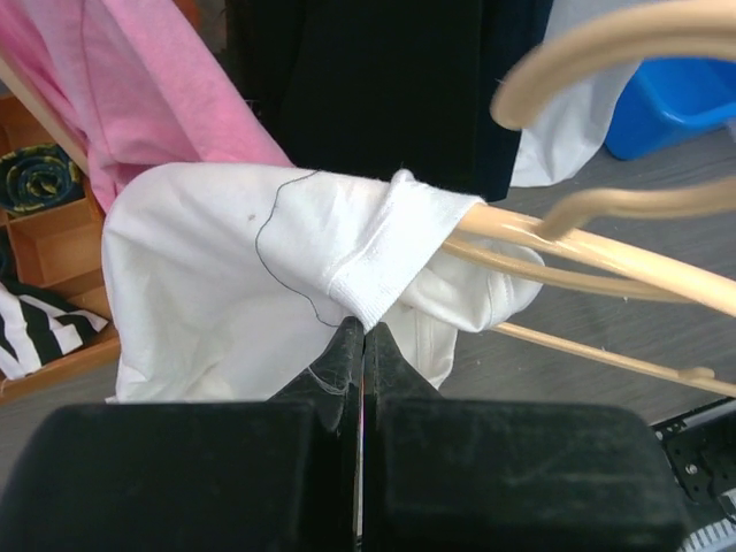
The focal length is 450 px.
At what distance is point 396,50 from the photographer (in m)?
0.256

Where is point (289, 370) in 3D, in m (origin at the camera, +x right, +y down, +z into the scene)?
(-0.035, 0.040, 0.197)

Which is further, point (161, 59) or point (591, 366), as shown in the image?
point (591, 366)

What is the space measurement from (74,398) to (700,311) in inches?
29.65

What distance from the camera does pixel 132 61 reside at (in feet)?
0.747

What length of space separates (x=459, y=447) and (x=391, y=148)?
0.314 metres

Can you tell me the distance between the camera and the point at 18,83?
0.372 m

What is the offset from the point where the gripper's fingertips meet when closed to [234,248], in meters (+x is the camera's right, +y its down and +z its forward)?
(-0.047, -0.028, 0.016)

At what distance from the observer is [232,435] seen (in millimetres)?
33

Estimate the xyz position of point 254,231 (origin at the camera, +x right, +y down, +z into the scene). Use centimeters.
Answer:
(-4.0, -1.6, 15.7)

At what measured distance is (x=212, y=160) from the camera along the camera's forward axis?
0.253m

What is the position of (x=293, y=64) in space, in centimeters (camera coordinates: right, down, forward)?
(-4.9, -14.2, 29.8)

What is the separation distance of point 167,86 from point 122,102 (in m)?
0.079

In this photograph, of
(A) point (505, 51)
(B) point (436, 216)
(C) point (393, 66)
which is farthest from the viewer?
(A) point (505, 51)

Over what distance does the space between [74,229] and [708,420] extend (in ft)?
2.564

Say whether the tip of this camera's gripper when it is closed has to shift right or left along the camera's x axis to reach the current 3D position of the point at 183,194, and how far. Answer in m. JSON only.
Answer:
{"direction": "left", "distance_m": 0.067}

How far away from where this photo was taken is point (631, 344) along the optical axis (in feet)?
1.807

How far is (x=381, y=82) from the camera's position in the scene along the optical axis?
0.278m

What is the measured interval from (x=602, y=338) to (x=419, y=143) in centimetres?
38.2

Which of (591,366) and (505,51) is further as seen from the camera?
(591,366)

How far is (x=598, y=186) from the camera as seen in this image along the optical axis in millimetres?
623

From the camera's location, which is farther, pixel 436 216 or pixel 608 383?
pixel 608 383

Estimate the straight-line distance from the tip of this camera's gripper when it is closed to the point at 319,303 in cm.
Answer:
2.4

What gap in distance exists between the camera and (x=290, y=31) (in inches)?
11.17

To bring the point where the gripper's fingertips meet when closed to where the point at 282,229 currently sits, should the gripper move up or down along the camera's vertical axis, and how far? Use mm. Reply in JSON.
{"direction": "up", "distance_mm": 33}

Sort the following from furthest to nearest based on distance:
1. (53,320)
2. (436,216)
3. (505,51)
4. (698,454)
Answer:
(698,454)
(53,320)
(505,51)
(436,216)
